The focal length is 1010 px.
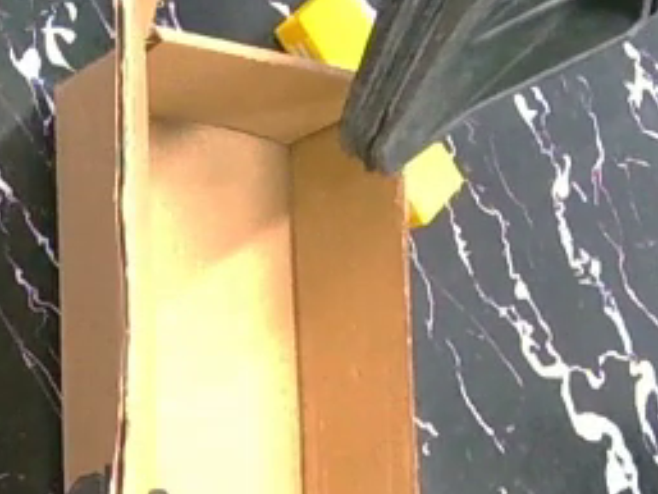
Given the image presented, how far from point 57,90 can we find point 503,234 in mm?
208

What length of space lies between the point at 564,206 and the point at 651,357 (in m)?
0.086

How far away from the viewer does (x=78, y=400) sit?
272 mm

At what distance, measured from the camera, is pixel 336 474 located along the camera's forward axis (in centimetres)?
31.7

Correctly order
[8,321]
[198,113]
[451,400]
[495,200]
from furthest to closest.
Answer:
1. [495,200]
2. [451,400]
3. [198,113]
4. [8,321]

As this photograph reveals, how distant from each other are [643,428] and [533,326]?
0.283 ft

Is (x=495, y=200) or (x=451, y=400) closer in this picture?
(x=451, y=400)

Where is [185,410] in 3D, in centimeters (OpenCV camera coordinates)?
(-4.4, 5.0, 30.4)

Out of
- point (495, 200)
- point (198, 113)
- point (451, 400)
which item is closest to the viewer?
point (198, 113)

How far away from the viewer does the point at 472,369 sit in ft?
1.332

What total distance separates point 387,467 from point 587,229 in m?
0.205

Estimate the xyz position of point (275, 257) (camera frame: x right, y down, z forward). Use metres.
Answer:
(-0.018, 0.004, 0.334)

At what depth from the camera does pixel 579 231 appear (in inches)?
18.42

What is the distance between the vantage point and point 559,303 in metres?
0.450

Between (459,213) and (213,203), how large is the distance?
0.128 metres

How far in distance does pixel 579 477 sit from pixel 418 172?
157mm

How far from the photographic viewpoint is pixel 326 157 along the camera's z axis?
1.084ft

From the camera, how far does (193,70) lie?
280 mm

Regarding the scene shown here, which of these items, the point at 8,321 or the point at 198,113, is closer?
the point at 8,321

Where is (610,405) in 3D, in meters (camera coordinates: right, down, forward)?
(0.121, 0.071, 0.463)

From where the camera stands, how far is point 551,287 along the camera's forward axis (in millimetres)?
449

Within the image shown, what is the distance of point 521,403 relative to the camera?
0.422m
